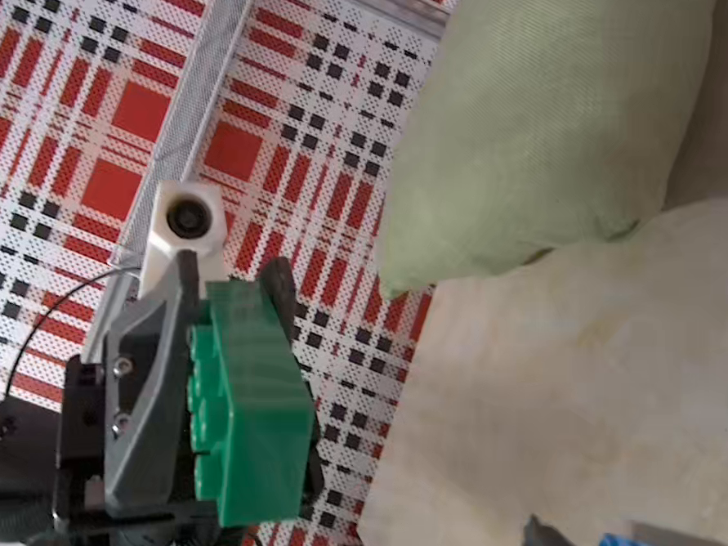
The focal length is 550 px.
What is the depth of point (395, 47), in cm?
86.1
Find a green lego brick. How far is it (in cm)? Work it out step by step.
Position in the image: (251, 402)
Opposite edges: (244, 282), (258, 522)
Span in pixels = sqrt((258 - 244)**2 + (522 - 282)**2) = 240 px
Actual span ~ 6.4 cm
Depth = focal length * actual span / span in pixels = 550 * 6.4 / 240 = 14.7 cm
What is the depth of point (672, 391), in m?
0.337
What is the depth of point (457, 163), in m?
0.440
